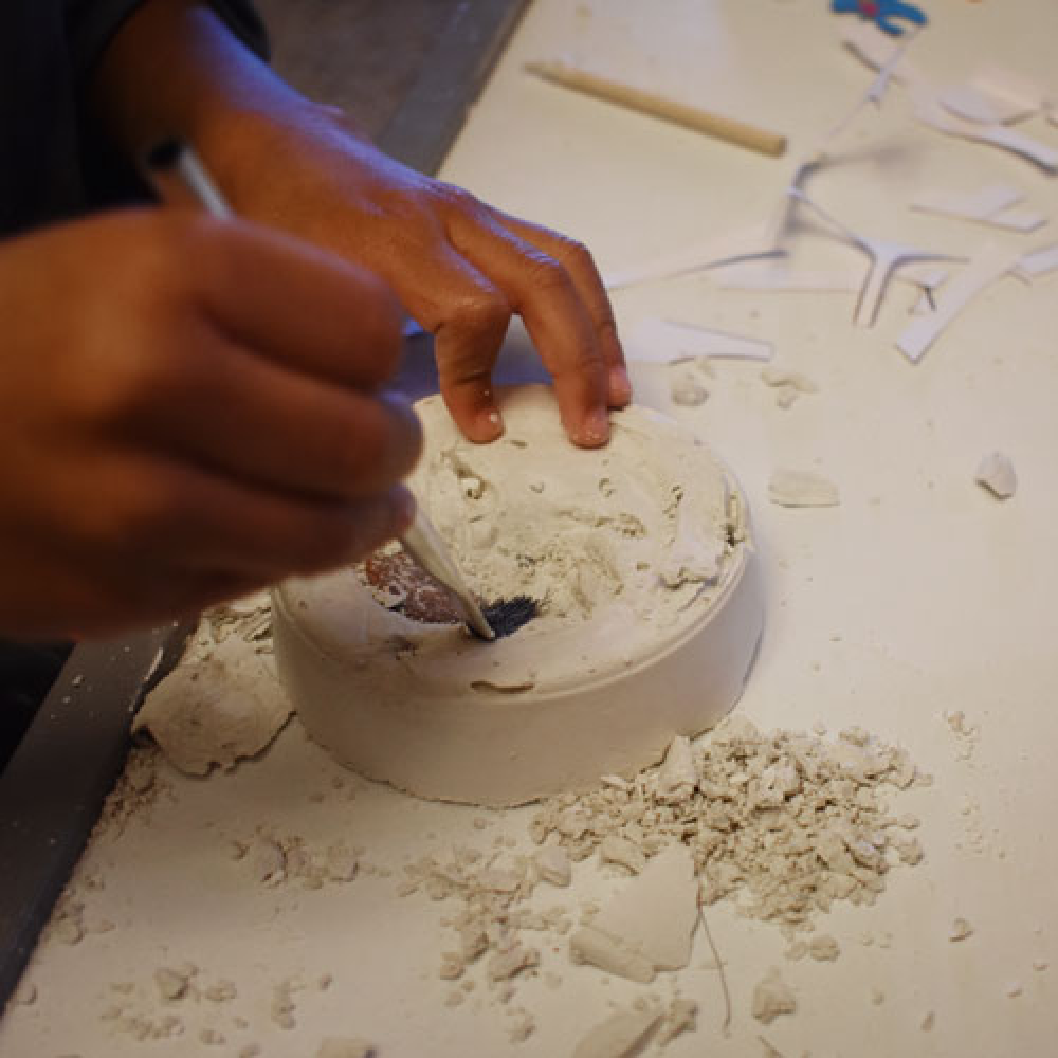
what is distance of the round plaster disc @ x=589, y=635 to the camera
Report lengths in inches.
20.6 inches.
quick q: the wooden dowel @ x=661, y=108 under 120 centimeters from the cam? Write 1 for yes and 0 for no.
1
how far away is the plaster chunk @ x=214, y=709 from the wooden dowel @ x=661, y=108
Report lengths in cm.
40.9 centimeters.
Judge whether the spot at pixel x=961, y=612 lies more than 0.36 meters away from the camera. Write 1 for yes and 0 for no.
1
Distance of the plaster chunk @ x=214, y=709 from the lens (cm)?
55.7 centimeters.
